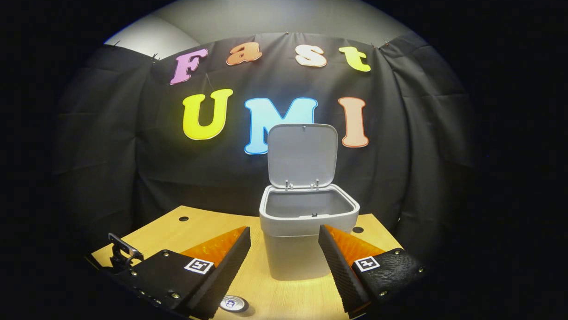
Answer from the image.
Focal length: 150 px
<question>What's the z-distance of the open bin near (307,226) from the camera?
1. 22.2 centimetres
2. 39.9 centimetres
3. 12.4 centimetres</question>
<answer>1.</answer>
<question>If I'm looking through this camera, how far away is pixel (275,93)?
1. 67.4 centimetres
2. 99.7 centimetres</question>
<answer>1.</answer>
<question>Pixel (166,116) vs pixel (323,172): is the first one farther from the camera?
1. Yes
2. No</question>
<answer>1.</answer>
